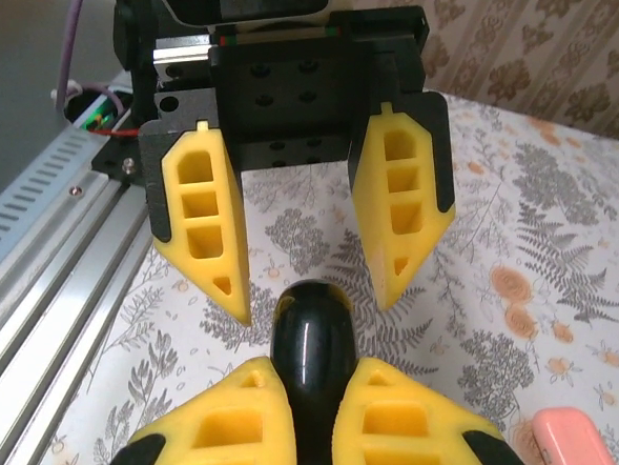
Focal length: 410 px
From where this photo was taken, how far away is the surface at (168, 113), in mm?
around 130 millimetres
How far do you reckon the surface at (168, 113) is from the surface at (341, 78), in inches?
around 2.4 inches
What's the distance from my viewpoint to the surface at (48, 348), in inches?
around 10.3 inches
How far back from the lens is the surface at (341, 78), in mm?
around 144 millimetres
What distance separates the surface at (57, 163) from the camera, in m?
around 0.365 metres
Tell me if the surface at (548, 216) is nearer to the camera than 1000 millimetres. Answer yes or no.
yes
